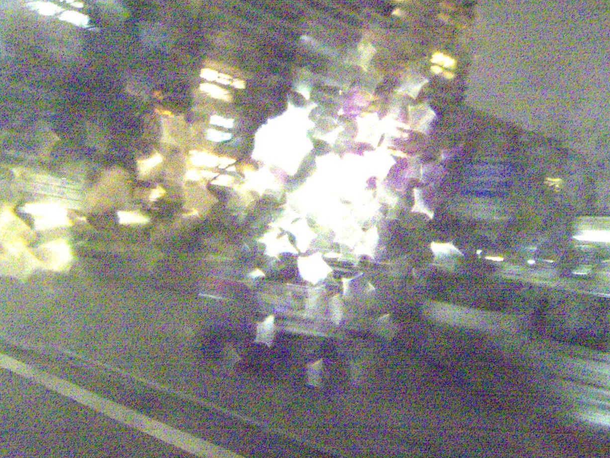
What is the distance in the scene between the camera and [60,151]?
3114cm

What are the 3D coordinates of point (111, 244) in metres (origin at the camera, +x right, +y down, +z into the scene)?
(-9.29, 0.72, 23.42)

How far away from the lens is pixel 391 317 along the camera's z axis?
446 inches

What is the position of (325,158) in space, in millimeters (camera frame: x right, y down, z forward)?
(1555, -5225, 38182)

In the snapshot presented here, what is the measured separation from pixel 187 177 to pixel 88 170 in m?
6.29

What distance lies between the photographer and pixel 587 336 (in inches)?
488

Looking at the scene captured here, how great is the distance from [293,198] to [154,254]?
9.98 metres

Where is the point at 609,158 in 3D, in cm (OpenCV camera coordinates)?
(529, -117, 861)

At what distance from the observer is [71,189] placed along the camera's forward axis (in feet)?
76.0

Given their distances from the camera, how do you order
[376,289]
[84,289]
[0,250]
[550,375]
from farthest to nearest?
[0,250]
[376,289]
[84,289]
[550,375]

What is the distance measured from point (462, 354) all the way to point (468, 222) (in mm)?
2033

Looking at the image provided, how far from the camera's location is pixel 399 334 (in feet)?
29.8

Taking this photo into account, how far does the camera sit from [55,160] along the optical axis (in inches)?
1058

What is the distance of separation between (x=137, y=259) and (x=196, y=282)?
5738mm

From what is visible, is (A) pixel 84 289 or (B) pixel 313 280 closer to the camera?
(B) pixel 313 280

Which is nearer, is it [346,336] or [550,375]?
[346,336]

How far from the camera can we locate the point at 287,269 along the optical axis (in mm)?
5688

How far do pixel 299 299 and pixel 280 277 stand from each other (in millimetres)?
327

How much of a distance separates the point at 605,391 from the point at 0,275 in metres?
11.4

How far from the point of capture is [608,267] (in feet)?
73.6

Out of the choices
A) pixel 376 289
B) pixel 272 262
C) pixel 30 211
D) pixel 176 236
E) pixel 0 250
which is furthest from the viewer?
pixel 176 236

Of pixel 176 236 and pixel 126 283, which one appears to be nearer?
pixel 126 283

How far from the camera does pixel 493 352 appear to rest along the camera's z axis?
8.39 m
